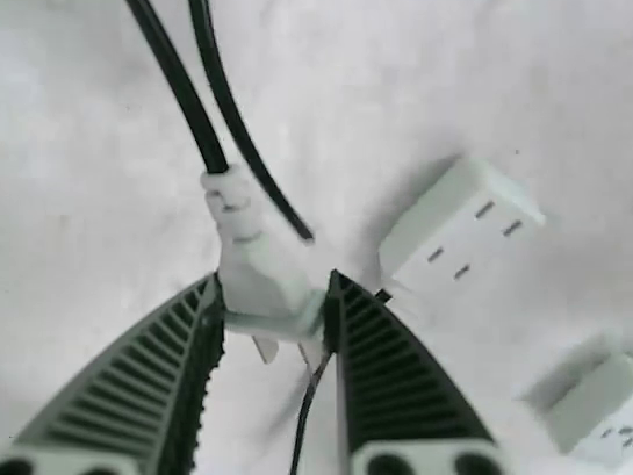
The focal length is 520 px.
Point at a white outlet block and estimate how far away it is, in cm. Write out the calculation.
Location: (476, 213)
Edges: (406, 284), (511, 181)
Size in pixels = sqrt((511 - 406)**2 + (284 - 181)**2) = 147 px
True size ~ 4.9 cm
Depth = focal length * true size / size in pixels = 520 * 4.9 / 147 = 17.3 cm
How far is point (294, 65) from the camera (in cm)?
16.1
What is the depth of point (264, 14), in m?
0.15
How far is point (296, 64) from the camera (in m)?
0.16
